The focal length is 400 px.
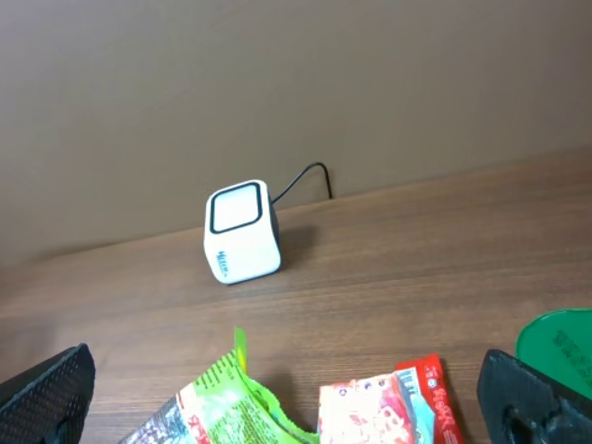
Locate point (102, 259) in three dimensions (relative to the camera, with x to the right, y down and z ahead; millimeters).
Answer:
(-355, 69, 725)

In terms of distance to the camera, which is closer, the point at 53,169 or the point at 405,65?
the point at 405,65

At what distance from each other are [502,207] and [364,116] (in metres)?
0.222

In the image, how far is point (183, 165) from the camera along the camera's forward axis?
66.8 centimetres

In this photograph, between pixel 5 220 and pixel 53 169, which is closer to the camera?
pixel 53 169

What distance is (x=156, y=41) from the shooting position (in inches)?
22.32

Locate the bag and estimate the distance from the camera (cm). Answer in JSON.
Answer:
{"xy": [228, 407], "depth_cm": 26.9}

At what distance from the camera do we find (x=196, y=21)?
0.543 metres

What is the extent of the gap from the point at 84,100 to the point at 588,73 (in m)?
0.719

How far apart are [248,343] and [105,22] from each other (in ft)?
1.633

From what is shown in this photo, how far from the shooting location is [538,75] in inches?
20.05

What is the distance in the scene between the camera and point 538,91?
0.519 meters

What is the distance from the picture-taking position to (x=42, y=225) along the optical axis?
79.7cm

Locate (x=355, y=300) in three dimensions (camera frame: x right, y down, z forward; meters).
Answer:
(0.060, 0.079, 0.406)

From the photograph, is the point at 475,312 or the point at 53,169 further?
the point at 53,169

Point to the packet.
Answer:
(390,401)

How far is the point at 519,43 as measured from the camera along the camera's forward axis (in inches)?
19.45

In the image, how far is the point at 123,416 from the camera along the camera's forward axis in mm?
361

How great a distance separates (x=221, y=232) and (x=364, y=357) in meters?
0.243
